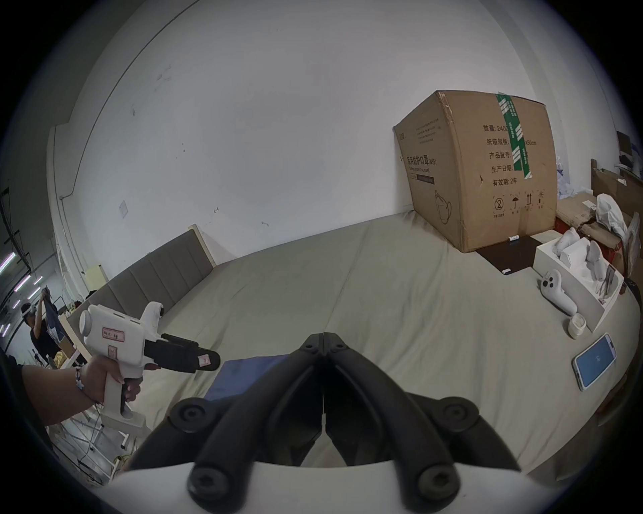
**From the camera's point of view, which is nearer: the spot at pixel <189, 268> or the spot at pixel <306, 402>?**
spot at pixel <306, 402>

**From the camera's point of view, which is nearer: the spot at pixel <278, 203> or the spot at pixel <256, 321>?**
spot at pixel <256, 321>

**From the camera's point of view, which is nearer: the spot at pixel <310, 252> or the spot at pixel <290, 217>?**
spot at pixel <310, 252>

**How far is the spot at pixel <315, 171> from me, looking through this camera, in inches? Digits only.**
40.4

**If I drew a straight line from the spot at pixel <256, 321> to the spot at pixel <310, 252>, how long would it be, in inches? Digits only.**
18.0

